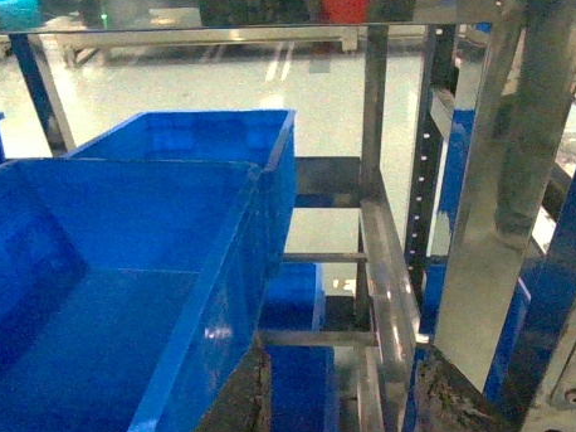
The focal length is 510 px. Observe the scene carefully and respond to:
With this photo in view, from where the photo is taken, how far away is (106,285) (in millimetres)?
676

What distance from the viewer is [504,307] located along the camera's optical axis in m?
0.260

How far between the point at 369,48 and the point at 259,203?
478 millimetres

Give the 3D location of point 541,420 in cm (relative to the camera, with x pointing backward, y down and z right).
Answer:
(-35.4, 14.9, 18.4)

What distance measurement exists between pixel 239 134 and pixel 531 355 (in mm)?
829

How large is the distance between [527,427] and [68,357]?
47.0cm

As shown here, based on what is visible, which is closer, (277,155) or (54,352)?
(54,352)

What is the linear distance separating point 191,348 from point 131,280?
14.69 inches

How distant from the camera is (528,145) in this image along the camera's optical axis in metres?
0.206

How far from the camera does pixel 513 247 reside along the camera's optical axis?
0.778 ft

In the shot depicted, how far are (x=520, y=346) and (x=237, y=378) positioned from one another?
32.6 centimetres

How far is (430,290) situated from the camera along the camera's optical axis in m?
0.277

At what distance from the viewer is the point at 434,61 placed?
879 millimetres

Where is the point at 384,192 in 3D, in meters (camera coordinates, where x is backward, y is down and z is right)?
(-0.926, -0.043, 0.176)

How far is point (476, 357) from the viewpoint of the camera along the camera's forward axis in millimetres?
283

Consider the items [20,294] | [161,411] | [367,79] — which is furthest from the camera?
[367,79]

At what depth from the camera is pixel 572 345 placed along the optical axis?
0.309 metres

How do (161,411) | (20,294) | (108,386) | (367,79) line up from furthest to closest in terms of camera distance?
(367,79) → (20,294) → (108,386) → (161,411)

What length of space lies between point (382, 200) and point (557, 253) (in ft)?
1.979

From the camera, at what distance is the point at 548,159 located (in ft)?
0.690

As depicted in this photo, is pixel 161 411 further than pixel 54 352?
No

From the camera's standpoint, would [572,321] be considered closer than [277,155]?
Yes

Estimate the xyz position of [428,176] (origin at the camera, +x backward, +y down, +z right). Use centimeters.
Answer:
(-101.6, -7.7, 28.2)
